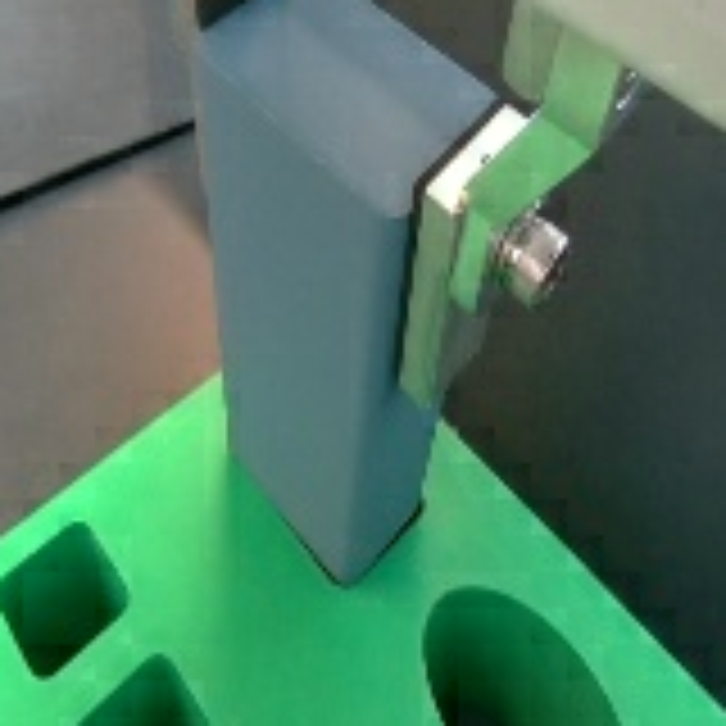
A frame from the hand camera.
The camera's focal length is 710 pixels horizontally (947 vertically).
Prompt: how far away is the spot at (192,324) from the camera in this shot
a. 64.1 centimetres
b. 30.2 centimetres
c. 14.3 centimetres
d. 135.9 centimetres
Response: b

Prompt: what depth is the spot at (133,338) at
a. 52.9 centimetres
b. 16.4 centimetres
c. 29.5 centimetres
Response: c

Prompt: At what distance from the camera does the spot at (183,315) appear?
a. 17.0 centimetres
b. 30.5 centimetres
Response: b

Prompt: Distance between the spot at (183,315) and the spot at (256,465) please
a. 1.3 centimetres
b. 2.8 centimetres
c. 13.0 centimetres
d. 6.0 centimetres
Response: c

